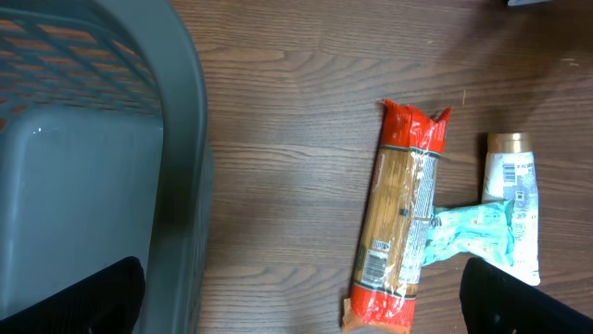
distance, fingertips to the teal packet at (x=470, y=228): 37.2 centimeters
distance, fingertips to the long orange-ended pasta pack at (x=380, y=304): 33.0 centimeters
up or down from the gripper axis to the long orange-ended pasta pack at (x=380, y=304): down
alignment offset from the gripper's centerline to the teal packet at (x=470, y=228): right: 22.4 centimeters; down: 16.9 centimeters
